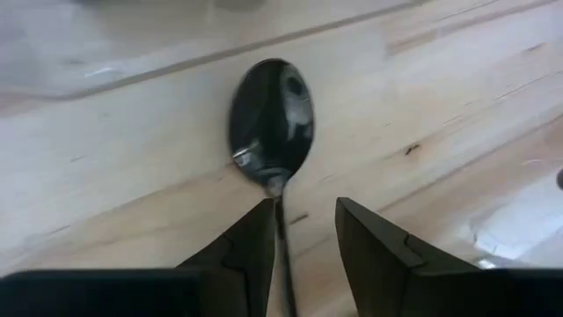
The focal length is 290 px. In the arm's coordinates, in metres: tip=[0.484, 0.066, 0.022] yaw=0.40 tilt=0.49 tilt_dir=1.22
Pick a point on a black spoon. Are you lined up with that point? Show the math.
Black spoon: pixel (273, 122)
Spot straight below the gripper: (284, 201)
Error right in the image ~ -0.012 m
Error up in the image ~ 0.034 m
Image right, in the arm's axes = (cos(yaw), sin(yaw)) = (cos(0.40), sin(0.40)) = (0.921, 0.389)
Image up, in the arm's axes = (-sin(yaw), cos(yaw)) = (-0.389, 0.921)
Move = error right * image right + error up * image up = -0.012 * (0.921, 0.389) + 0.034 * (-0.389, 0.921) = (-0.024, 0.027) m
Target = tip + move = (0.484, 0.066) + (-0.024, 0.027) = (0.460, 0.093) m
Length of the move = sqrt((-0.024)**2 + 0.027**2) = 0.036 m
Lined up (within 0.02 m)? 0.036 >= 0.02, so no
